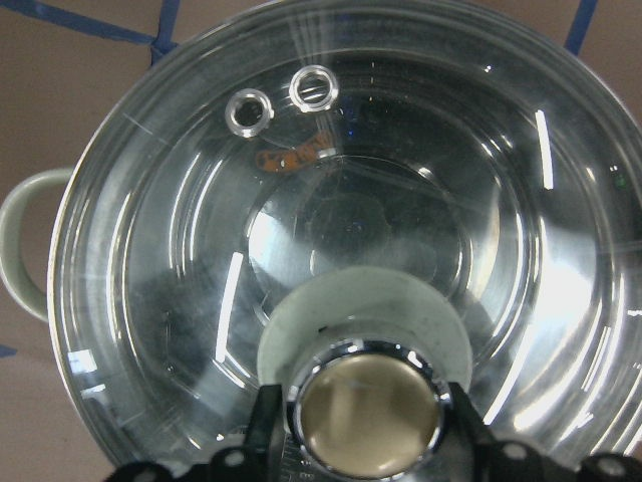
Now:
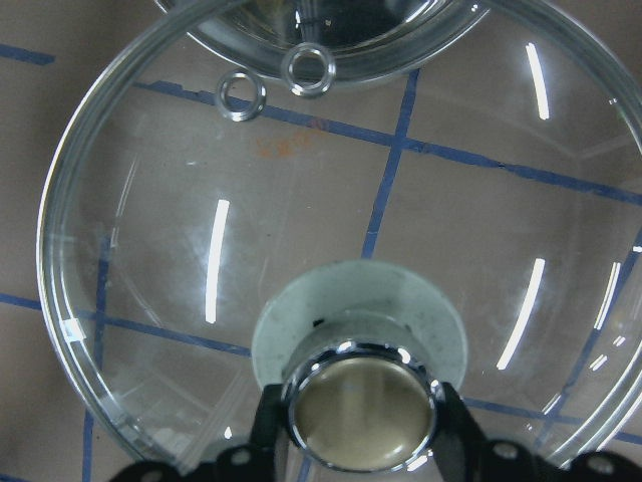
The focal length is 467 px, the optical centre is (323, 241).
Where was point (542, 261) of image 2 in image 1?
out of view
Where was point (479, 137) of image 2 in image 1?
hidden
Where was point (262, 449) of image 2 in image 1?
on the gripper
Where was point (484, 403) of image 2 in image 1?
out of view
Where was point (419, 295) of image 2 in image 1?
moved
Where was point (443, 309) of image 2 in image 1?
moved
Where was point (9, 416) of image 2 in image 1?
out of view
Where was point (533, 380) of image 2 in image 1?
out of view
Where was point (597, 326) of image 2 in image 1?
out of view
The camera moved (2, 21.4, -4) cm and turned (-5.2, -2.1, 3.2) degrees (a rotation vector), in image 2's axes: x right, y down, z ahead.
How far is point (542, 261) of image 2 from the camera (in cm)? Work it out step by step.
In image 1: out of view, so can't triangulate
Depth by eye ≈ 42.3 cm
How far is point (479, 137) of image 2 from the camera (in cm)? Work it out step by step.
In image 1: hidden, so can't triangulate
Depth by eye ≈ 39.3 cm
